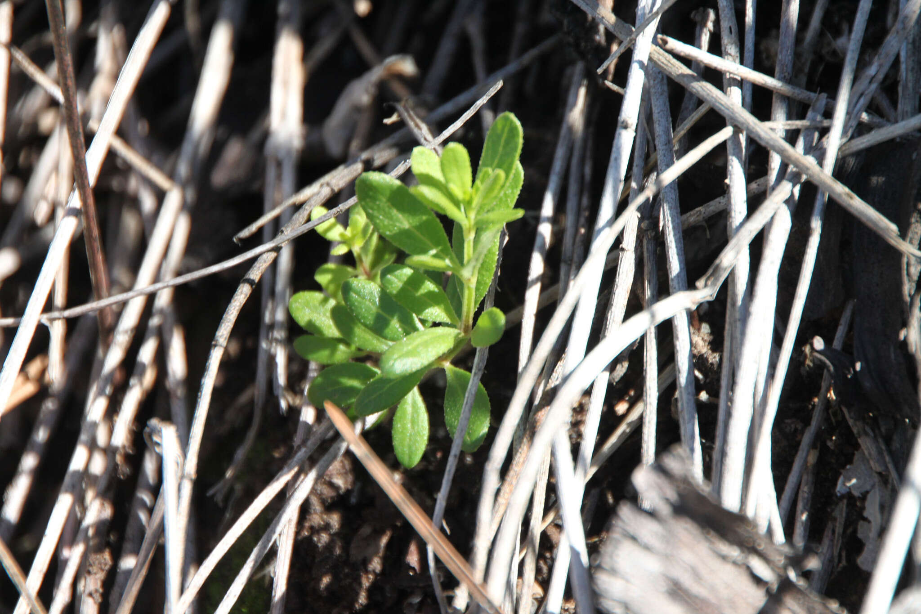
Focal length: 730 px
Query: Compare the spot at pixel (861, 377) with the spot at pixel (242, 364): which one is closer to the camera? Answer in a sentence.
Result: The spot at pixel (861, 377) is in front.
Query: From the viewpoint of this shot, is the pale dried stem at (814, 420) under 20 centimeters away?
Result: yes
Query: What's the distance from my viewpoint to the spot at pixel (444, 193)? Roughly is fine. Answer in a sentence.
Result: The depth is 11 centimeters.
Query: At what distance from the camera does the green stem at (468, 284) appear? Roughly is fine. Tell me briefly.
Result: Maybe 12 centimeters.
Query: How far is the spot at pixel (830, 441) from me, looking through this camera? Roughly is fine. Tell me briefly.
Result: About 11 centimeters from the camera.
